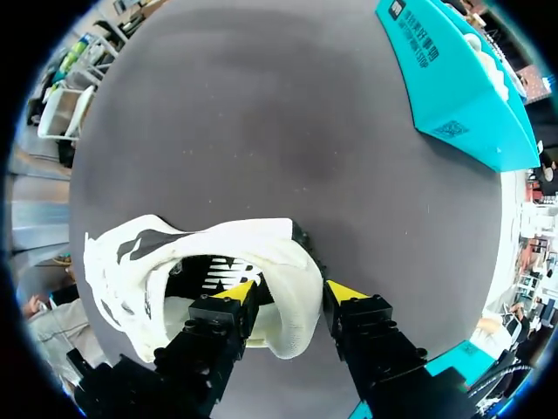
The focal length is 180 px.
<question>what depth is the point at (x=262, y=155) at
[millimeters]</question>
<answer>about 179 mm</answer>
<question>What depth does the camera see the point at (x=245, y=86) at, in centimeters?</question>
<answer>about 17.6 cm</answer>
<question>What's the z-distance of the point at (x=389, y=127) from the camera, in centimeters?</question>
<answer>about 18.5 cm</answer>
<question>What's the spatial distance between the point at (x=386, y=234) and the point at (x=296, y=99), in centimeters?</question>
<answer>about 18.5 cm</answer>
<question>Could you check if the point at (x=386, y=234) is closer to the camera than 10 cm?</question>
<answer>no</answer>
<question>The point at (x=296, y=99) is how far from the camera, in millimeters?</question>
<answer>about 179 mm</answer>
